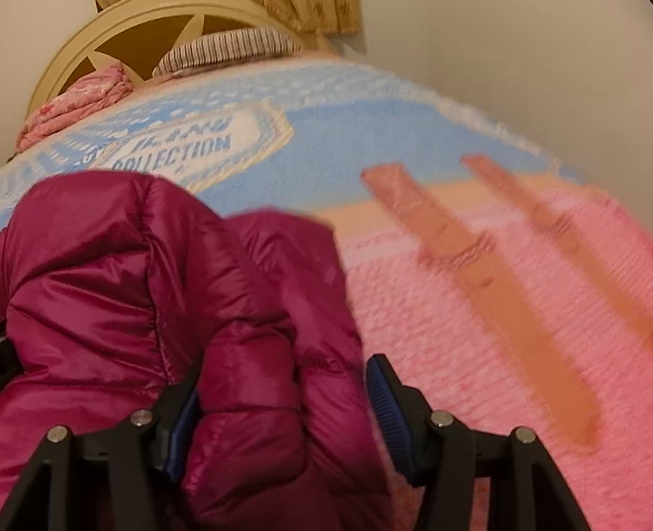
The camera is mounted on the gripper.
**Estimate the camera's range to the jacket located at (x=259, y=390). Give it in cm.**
8.6cm

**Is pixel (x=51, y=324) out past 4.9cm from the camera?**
yes

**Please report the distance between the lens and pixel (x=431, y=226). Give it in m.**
0.216m

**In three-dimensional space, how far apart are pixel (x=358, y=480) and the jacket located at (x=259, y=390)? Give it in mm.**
47mm

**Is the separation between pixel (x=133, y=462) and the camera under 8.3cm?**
yes

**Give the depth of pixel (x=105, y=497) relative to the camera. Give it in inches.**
1.9in

